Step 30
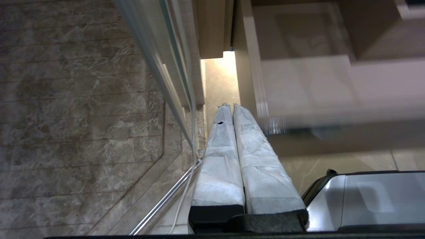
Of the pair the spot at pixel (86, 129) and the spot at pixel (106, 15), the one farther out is the spot at pixel (106, 15).
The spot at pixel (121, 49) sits 23.9 cm from the camera.
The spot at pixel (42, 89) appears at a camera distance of 22.3 cm.
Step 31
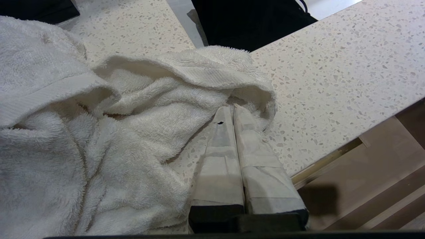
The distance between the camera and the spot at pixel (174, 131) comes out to 18.0 cm.
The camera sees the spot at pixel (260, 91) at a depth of 17.6 cm.
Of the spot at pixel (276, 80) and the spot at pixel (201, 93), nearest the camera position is the spot at pixel (201, 93).
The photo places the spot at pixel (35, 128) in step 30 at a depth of 21.0 cm.
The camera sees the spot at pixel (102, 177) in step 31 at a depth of 16.7 cm.
